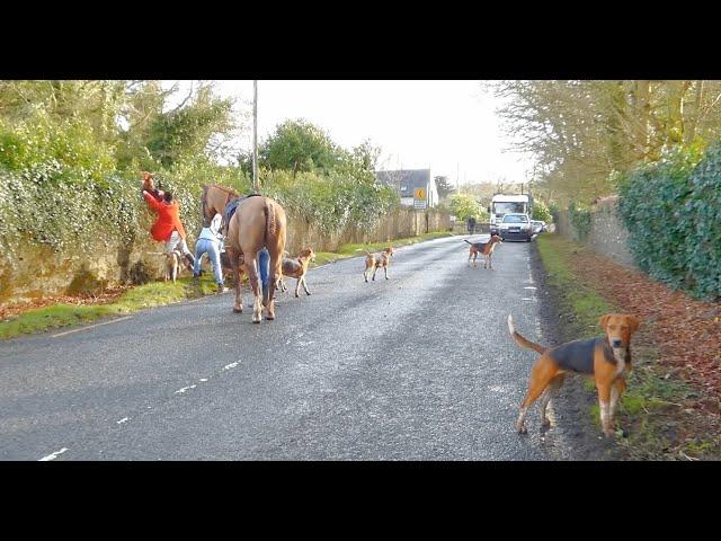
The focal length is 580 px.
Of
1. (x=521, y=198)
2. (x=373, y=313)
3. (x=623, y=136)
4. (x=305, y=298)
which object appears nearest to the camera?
(x=373, y=313)

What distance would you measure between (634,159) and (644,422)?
54.1 feet

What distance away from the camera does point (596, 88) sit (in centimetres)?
1641

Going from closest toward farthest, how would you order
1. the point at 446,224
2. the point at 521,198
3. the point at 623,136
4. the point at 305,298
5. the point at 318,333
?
the point at 318,333 → the point at 305,298 → the point at 623,136 → the point at 521,198 → the point at 446,224

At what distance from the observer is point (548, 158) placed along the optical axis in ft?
69.3

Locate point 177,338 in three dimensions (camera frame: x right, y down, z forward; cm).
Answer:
(-240, 89, 764)

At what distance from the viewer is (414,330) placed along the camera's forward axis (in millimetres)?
8211

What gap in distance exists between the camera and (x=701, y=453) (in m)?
3.59

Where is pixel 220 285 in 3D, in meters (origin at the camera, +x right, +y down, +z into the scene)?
(-3.13, 0.34, 13.03)

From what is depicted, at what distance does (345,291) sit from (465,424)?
8300 mm

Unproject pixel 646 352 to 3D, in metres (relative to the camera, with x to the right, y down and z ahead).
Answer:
(3.05, 0.87, 6.24)

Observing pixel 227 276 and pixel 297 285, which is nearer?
pixel 297 285

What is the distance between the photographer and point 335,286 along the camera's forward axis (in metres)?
13.5

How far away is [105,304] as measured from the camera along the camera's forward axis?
10.3m

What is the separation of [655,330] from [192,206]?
436 inches

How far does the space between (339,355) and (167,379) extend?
1933 mm

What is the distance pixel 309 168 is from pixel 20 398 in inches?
1454

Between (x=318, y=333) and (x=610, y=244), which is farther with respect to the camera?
(x=610, y=244)

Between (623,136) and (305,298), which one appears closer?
(305,298)

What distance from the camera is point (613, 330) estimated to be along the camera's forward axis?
13.3ft

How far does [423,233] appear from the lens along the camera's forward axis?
49.3m

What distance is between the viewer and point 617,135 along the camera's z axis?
18766 mm

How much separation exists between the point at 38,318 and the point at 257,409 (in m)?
5.49
